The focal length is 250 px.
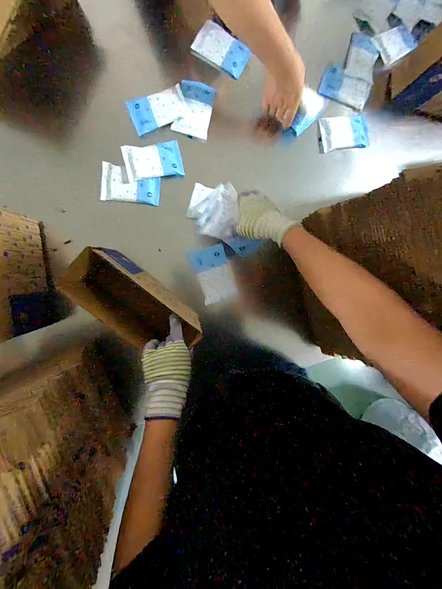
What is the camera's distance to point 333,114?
0.717 m

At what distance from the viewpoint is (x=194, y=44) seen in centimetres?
58.1

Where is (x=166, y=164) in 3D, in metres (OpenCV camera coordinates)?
(-0.138, -0.327, 0.570)

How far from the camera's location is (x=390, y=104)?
30.84 inches

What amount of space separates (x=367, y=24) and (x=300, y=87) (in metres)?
0.476

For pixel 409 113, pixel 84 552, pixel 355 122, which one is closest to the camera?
pixel 84 552

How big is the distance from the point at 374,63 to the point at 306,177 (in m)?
0.401

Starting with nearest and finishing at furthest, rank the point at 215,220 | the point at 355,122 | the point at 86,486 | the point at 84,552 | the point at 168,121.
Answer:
1. the point at 84,552
2. the point at 86,486
3. the point at 215,220
4. the point at 168,121
5. the point at 355,122

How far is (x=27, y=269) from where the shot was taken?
0.485m

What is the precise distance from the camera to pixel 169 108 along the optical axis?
564 millimetres

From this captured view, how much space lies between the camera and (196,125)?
58.6 cm

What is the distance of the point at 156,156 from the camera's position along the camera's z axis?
0.561m

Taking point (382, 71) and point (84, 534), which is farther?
point (382, 71)

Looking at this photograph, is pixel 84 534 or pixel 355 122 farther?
pixel 355 122

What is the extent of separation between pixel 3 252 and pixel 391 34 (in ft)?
4.051

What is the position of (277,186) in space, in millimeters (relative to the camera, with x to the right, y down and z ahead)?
(182, -372, 804)

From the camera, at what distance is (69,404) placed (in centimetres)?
36.3

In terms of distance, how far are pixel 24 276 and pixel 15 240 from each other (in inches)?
2.86

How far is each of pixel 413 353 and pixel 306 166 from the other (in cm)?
64.0

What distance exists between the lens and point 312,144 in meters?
0.691

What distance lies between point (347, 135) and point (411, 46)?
15.31 inches

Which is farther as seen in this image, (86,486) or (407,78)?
(407,78)

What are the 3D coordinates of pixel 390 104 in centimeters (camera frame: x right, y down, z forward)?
(54.6, -62.9, 78.4)
